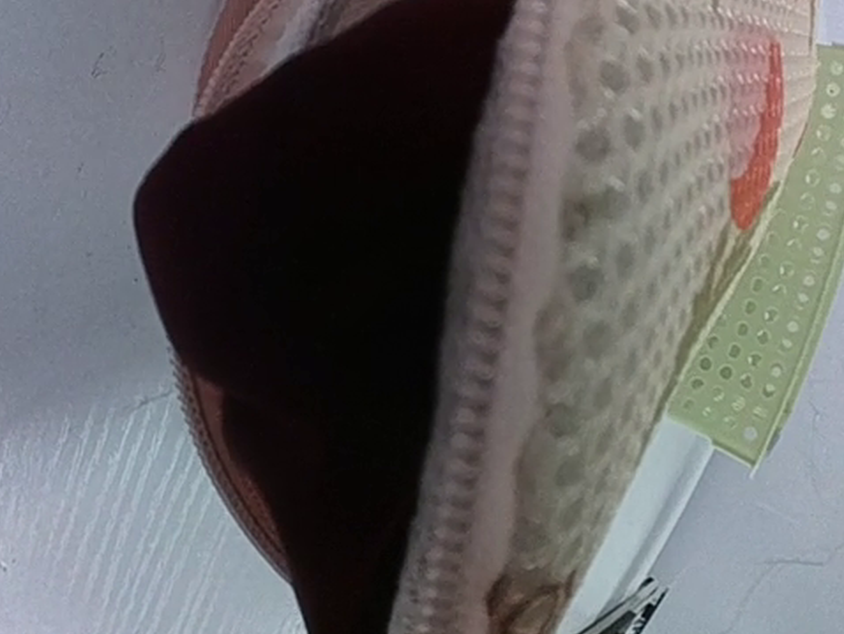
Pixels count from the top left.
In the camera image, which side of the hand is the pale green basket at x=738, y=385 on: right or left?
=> right
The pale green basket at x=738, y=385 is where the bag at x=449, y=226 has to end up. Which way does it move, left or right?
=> right
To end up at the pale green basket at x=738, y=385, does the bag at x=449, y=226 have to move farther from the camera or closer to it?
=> farther
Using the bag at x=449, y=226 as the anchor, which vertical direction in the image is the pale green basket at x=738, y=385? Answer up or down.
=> down
